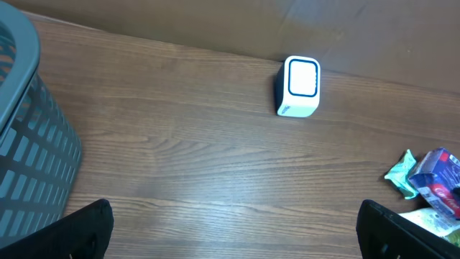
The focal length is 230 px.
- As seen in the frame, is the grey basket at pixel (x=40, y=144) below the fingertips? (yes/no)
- no
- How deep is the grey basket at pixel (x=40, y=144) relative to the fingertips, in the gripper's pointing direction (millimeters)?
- 178 millimeters
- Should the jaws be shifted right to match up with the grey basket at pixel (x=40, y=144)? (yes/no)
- no
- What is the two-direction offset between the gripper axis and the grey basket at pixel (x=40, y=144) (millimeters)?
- 236 millimeters to the left / 69 millimeters down
